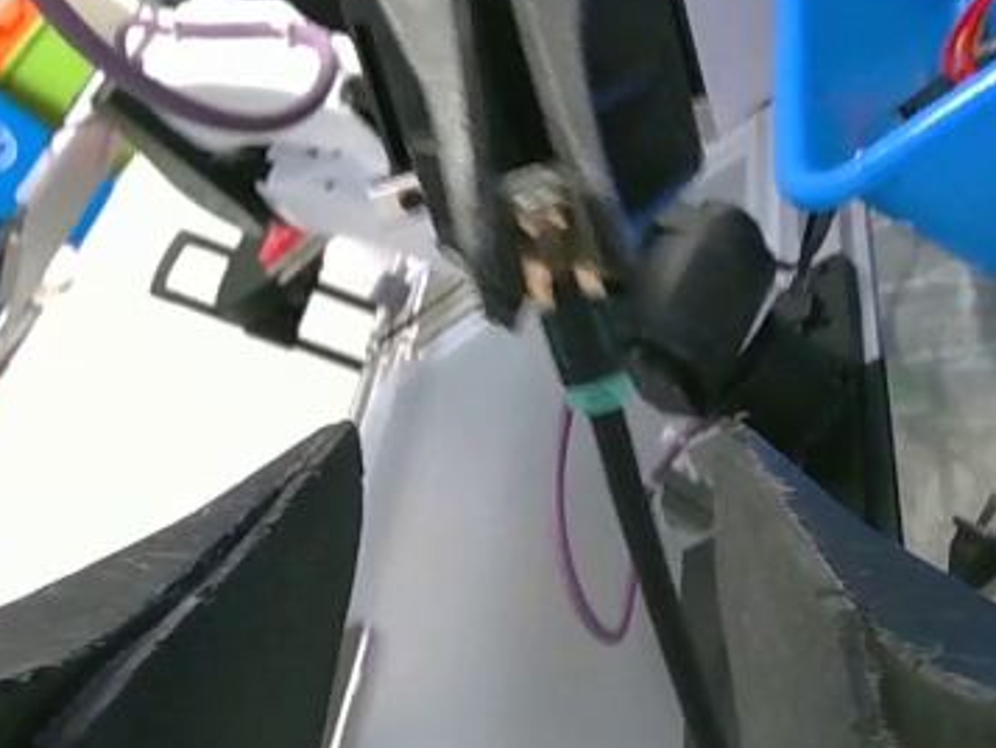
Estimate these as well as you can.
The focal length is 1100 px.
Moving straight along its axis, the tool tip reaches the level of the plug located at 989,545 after 12.4 cm.
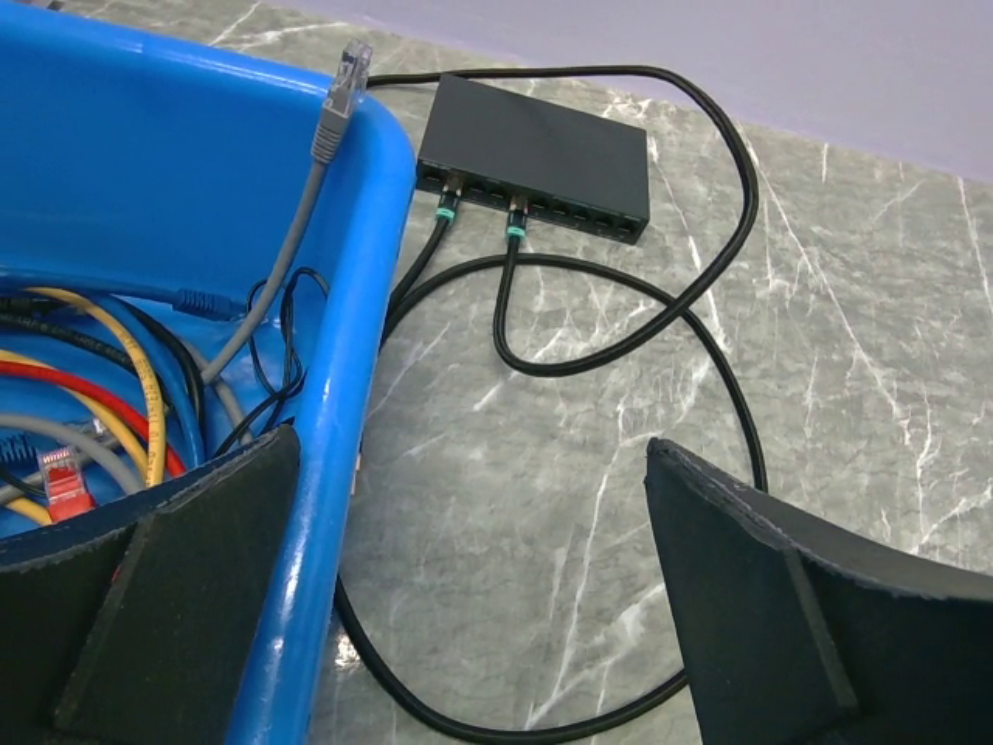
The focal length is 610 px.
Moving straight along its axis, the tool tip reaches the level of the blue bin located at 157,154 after 13.7 cm.
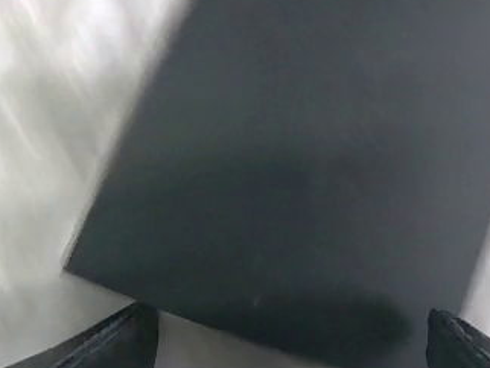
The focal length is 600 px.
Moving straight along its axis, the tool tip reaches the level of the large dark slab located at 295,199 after 3.5 cm.
